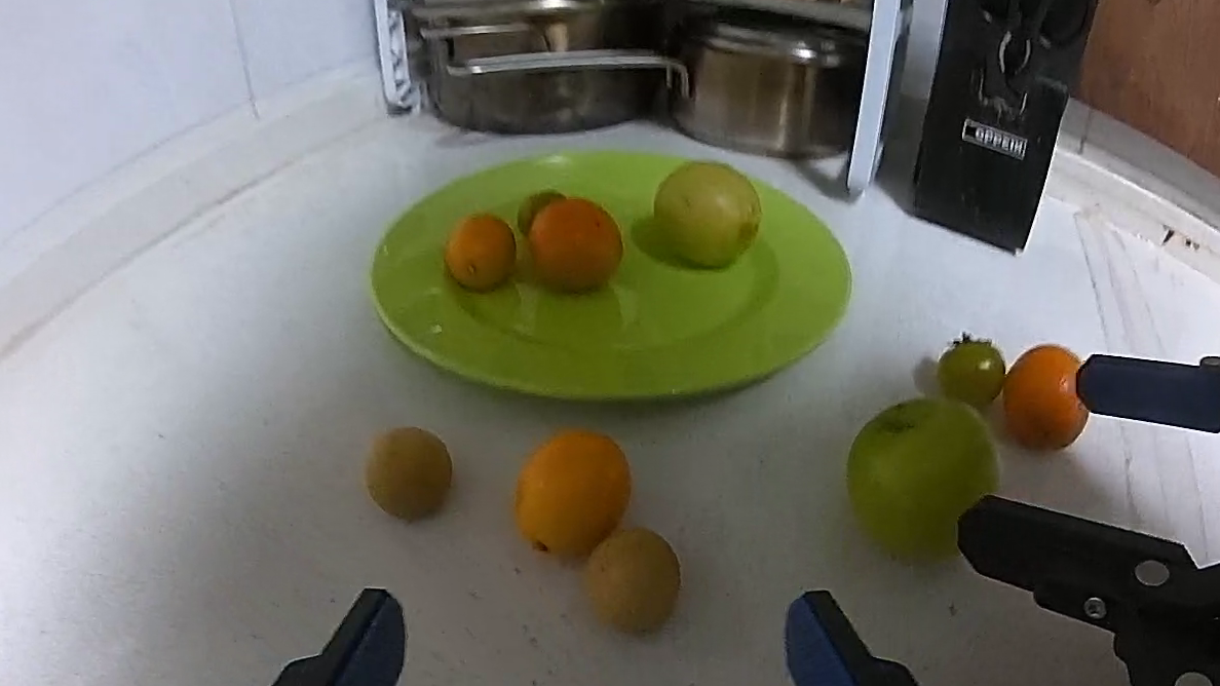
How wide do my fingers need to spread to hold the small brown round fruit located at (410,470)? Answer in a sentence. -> That'd be about 2.7 cm.
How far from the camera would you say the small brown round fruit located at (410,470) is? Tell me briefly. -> Roughly 18.5 cm from the viewpoint.
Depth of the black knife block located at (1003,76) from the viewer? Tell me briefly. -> 27.2 cm from the camera.
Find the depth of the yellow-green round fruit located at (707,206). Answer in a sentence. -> The depth is 26.6 cm.
